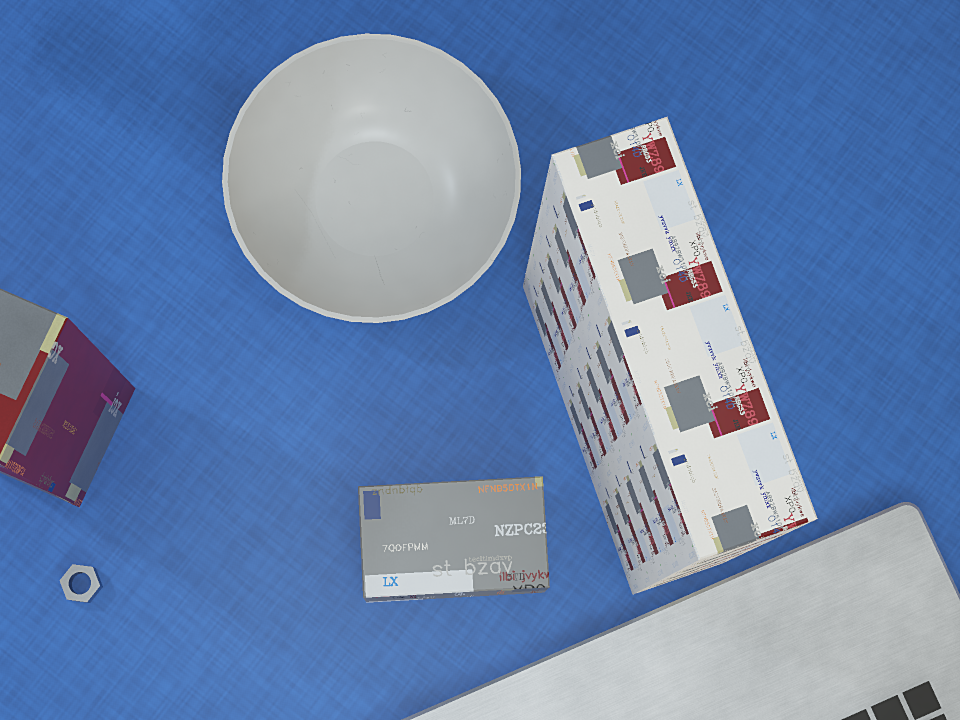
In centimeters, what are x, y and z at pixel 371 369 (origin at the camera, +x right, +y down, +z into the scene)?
(-6.1, 0.5, 109.0)

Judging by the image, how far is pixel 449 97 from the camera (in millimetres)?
1089

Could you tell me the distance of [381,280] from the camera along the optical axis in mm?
1089

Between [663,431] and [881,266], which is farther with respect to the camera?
[881,266]

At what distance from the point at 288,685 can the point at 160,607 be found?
8.2cm

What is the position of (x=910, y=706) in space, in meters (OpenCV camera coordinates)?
(0.233, 0.188, 1.052)

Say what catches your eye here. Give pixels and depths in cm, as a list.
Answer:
- bowl (371,178): 110.5 cm

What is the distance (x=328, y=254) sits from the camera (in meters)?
1.095

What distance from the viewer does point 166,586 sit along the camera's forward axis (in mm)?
1066

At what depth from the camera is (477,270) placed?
3.446ft

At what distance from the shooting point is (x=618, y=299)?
822 mm

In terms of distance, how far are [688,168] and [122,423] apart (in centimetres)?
35.2

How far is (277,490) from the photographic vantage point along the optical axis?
1077mm

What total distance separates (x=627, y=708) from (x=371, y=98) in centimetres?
36.9

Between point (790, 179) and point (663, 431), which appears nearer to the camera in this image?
point (663, 431)

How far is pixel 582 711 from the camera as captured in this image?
3.439 ft

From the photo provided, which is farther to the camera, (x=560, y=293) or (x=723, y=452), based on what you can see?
(x=560, y=293)

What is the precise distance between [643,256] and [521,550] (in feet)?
0.811
